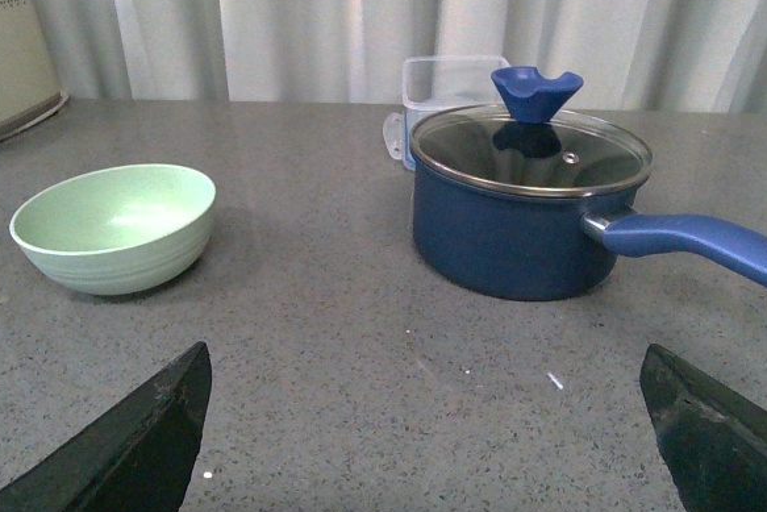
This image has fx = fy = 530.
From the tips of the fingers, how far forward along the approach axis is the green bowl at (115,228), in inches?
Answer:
11.7 inches.
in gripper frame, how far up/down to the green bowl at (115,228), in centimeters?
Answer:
In the gripper's own frame, the vertical correction needed to align with the green bowl at (115,228) is 13.6 centimeters down.
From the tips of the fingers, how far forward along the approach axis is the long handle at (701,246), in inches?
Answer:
6.0 inches.
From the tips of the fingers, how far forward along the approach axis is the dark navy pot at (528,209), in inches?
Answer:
8.5 inches.
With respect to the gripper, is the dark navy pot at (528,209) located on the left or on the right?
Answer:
Hmm, right.
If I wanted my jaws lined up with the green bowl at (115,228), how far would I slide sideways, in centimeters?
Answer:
Looks like 22.1 centimeters to the left.
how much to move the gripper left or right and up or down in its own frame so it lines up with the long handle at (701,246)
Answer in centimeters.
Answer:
The alignment correction needed for the long handle at (701,246) in the tool frame is 16.0 centimeters to the right and 6.7 centimeters down.
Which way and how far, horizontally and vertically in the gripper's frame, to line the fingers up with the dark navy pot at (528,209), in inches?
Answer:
Move 3.5 inches to the right and 3.1 inches down.
